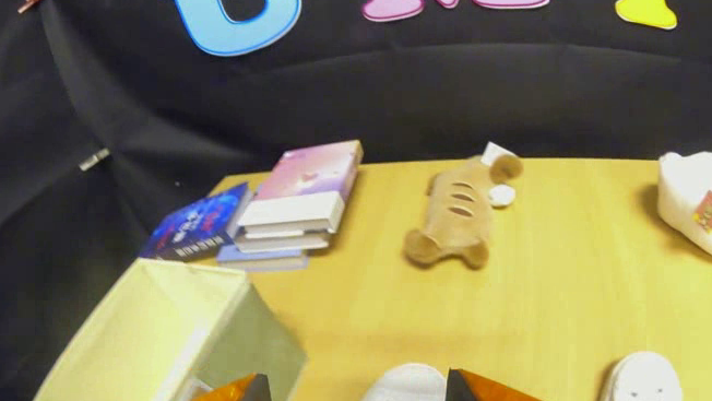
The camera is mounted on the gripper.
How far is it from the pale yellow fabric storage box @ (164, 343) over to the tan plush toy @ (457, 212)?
46.0 cm

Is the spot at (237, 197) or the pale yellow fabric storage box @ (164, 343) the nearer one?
The pale yellow fabric storage box @ (164, 343)

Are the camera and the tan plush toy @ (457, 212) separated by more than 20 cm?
Yep

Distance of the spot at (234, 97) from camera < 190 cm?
Yep

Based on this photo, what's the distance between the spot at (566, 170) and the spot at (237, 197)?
64.1 cm

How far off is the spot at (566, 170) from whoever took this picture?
59.7 cm

